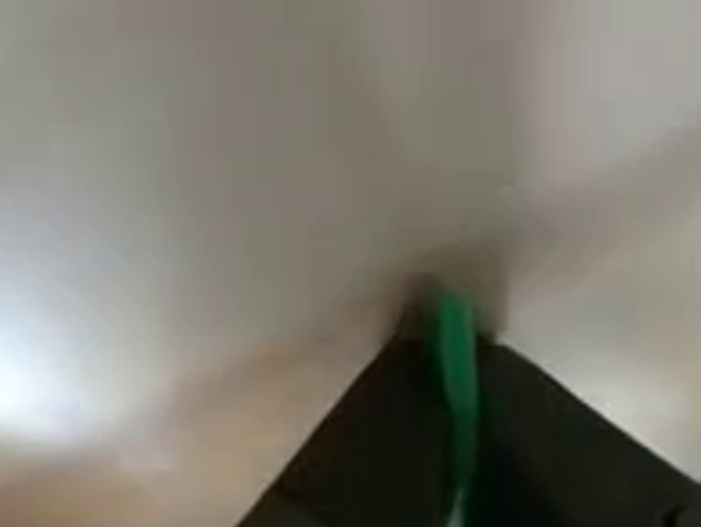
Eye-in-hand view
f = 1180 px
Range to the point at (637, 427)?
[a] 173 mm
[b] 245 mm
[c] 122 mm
c
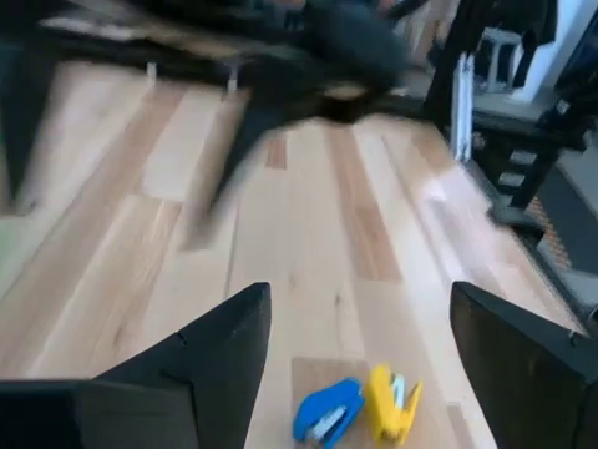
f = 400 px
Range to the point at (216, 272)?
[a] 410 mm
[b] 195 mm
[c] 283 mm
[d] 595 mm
c
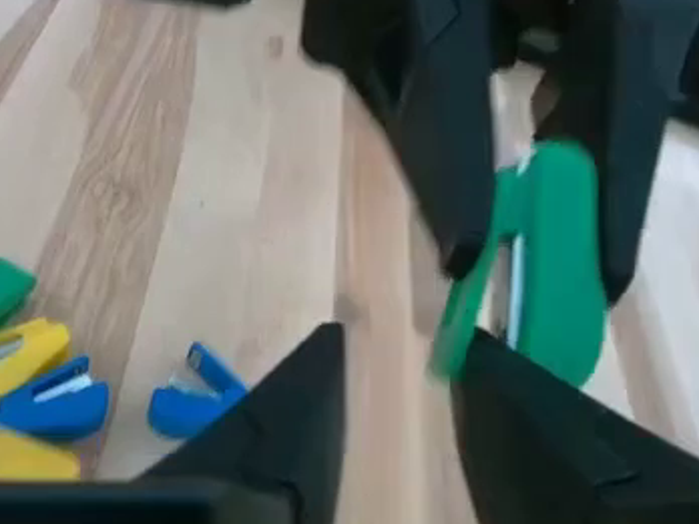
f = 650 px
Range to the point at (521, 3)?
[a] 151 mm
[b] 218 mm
a
